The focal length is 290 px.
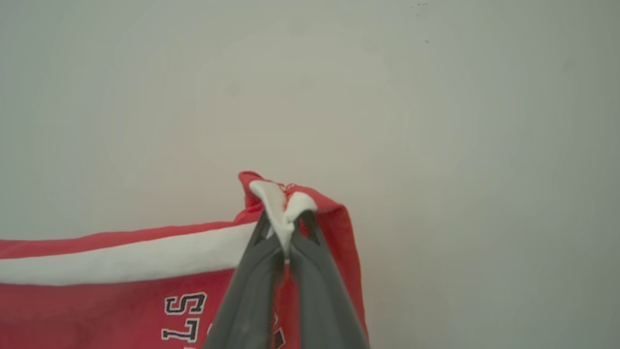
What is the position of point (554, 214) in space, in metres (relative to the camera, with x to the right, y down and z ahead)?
(0.207, 0.034, 0.243)

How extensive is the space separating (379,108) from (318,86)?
0.06m

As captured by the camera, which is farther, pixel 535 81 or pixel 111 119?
pixel 111 119

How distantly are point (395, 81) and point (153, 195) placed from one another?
27.8 cm

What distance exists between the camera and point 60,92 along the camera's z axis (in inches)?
12.33

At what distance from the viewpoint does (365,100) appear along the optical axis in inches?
10.30

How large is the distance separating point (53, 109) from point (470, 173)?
0.45m

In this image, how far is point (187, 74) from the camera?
291 mm

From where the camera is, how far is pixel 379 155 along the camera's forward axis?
10.26 inches

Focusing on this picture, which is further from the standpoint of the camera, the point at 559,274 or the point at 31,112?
the point at 31,112

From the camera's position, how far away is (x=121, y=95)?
30.2 cm

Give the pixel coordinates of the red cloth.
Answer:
(68, 312)

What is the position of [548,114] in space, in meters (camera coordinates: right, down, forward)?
(0.190, -0.048, 0.233)

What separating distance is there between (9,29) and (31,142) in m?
0.14

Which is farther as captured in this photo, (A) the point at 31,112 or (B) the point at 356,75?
(A) the point at 31,112

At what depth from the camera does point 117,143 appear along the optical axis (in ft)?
1.01

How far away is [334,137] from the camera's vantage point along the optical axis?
267mm

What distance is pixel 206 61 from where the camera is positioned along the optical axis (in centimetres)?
28.8
